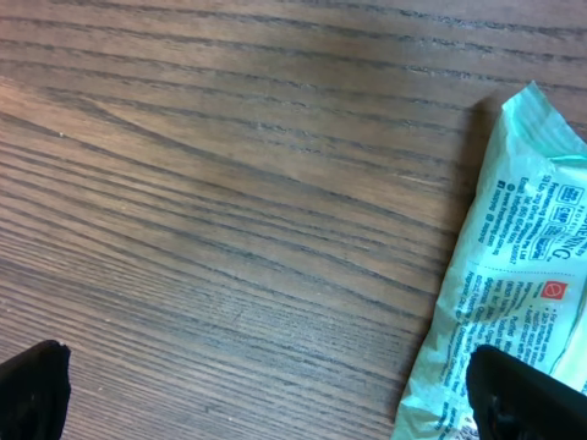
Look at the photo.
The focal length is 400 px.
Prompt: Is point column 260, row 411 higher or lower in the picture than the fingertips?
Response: lower

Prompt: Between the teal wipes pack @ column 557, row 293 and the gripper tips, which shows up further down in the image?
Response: the gripper tips

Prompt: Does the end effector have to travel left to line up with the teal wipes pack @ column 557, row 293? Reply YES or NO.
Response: NO

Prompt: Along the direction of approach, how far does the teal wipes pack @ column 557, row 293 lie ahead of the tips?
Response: 0.012 m

